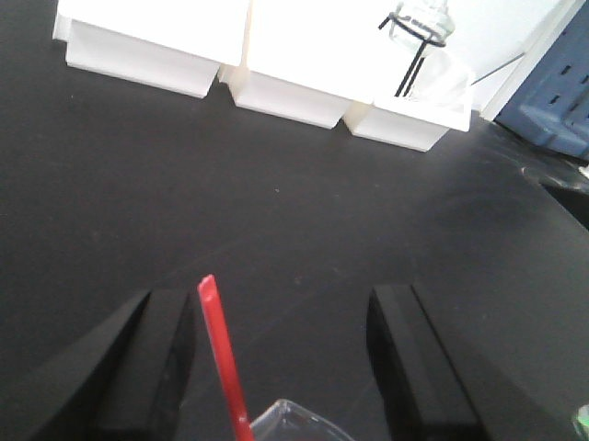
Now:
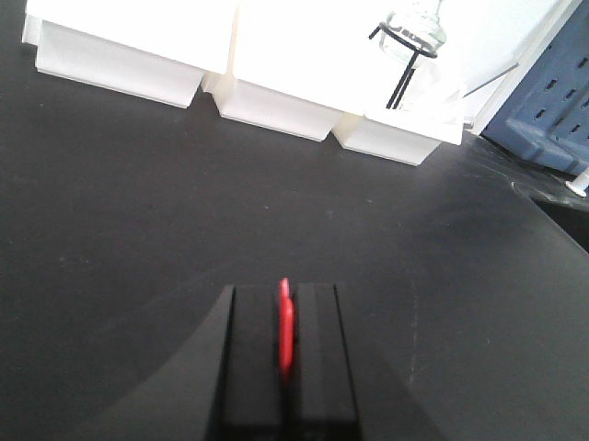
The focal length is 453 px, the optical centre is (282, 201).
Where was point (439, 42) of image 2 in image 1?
[447, 32]
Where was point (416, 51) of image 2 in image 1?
[424, 41]
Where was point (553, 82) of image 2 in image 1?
[567, 68]
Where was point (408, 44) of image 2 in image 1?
[416, 34]
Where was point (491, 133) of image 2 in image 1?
[505, 119]
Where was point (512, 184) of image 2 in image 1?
[522, 169]
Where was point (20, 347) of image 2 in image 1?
[62, 307]
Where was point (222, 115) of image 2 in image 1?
[237, 104]
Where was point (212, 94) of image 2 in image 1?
[227, 84]
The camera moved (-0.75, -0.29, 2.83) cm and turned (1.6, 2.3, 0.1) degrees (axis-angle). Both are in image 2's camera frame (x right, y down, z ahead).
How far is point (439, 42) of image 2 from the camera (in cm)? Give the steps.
Same point in image 1: (447, 32)
Lens distortion: small
Corrected for the turn = (447, 32) rotated by (-1.6, -2.3, -0.1) degrees = (425, 48)
Shift in x = 425 − 439 = -14 px
Pixels from centre = 425 − 282 = 143 px
Depth = (focal length × move right − pixels from centre × move ahead) ÷ shift = (453 × (-0.75) − 143 × 2.83) ÷ (-14) = (-339.75 − 404.69) ÷ (-14) = -744.44 ÷ (-14) = 53.2 cm
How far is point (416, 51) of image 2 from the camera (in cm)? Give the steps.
Same point in image 1: (424, 41)
Lens distortion: small
Corrected for the turn = (424, 41) rotated by (-1.6, -2.3, -0.1) degrees = (403, 57)
Shift in x = 403 − 416 = -13 px
Pixels from centre = 403 − 282 = 121 px
Depth = (focal length × move right − pixels from centre × move ahead) ÷ shift = (453 × (-0.75) − 121 × 2.83) ÷ (-13) = (-339.75 − 342.43) ÷ (-13) = -682.18 ÷ (-13) = 52.5 cm
